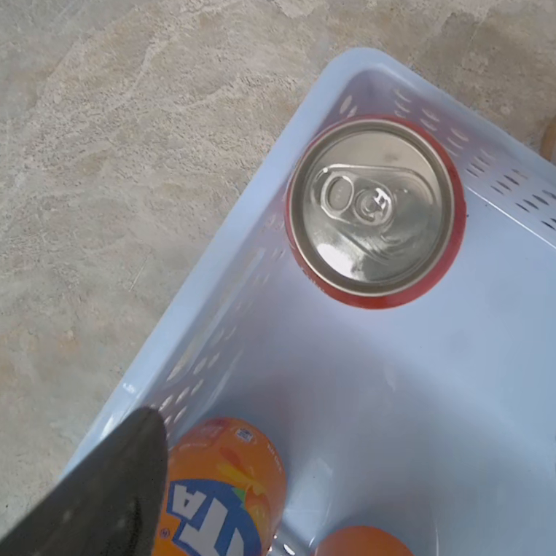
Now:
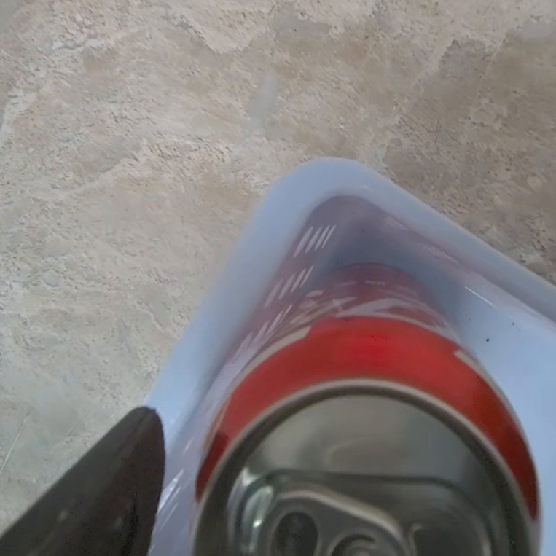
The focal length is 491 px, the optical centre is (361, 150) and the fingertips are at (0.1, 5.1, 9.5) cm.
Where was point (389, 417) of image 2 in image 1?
[387, 141]
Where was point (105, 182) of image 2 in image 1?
[210, 101]
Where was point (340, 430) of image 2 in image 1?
[363, 145]
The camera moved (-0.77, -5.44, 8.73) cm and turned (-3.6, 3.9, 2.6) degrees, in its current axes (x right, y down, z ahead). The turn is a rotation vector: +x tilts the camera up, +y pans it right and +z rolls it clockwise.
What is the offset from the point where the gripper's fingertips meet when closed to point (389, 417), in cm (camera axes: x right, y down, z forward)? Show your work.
Match in image 1: (387, 141)
Lens distortion: small
Without the rotation = (387, 141) rotated by (3.6, -3.9, -2.6) degrees = (352, 110)
Disparity in y = 110 - 417 = -307 px
Pixels from centre = 110 - 150 = -40 px
Depth = (focal length * move down - pixels from centre * move ahead) / disparity = (491 * (-5.44) - (-40) * 8.73) / (-307) = (-2671.04 - (-349.2)) / (-307) = -2321.84 / (-307) = 7.6 cm
Right of the camera ~ 0.4 cm
Down from the camera ~ 3.8 cm
From the fingertips = (right, down, depth) - fingertips = (0.4, 3.8, 7.6) - (0.1, 5.1, 9.5) = (0.3, -1.3, -1.9) cm
Would closing now pinch that exact spot? no
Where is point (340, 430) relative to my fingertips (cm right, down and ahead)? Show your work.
Match in image 1: (363, 145)
Lens distortion: small
Without the rotation = (363, 145) rotated by (3.6, -3.9, -2.6) degrees = (329, 115)
Disparity in y = 115 - 430 = -315 px
Pixels from centre = 115 - 150 = -35 px
Depth = (focal length * move down - pixels from centre * move ahead) / disparity = (491 * (-5.44) - (-35) * 8.73) / (-315) = (-2671.04 - (-305.55)) / (-315) = -2365.49 / (-315) = 7.5 cm
Right of the camera ~ -0.3 cm
Down from the camera ~ 4.0 cm
From the fingertips = (right, down, depth) - fingertips = (-0.3, 4.0, 7.5) - (0.1, 5.1, 9.5) = (-0.4, -1.1, -2.0) cm
Would closing now pinch that exact spot? no
